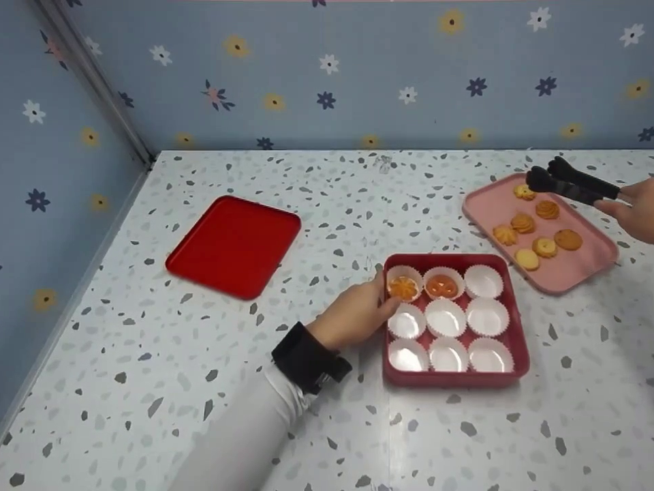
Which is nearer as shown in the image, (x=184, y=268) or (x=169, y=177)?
(x=184, y=268)

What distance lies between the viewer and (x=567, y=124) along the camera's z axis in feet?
2.32

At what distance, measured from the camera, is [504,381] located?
45.4 cm

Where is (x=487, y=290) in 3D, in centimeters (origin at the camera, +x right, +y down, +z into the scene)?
(25.7, 7.1, 55.0)

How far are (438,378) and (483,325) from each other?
0.10m

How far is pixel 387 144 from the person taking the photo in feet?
2.57

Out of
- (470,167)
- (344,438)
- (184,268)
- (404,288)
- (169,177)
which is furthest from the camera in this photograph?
(169,177)

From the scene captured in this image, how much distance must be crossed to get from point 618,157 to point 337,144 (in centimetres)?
59.4

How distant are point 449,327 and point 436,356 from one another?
0.05 m

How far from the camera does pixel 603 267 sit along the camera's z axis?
54.4 centimetres

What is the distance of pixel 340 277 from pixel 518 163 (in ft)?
1.48

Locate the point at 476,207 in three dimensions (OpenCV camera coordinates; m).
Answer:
(0.278, -0.070, 0.644)

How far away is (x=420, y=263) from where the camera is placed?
552 mm

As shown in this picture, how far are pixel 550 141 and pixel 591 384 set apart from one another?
51.3cm

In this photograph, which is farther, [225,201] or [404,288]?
[225,201]

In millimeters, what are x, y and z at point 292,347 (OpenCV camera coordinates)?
(-39, 117, 417)

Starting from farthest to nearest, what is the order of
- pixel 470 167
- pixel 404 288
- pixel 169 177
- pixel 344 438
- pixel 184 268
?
pixel 169 177
pixel 470 167
pixel 184 268
pixel 404 288
pixel 344 438

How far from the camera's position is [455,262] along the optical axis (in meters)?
0.55

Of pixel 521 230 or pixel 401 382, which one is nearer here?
pixel 401 382

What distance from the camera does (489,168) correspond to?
28.17 inches

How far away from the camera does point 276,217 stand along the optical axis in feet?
2.28

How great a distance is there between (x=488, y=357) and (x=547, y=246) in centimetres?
24.4

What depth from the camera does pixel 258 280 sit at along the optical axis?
61.6 cm
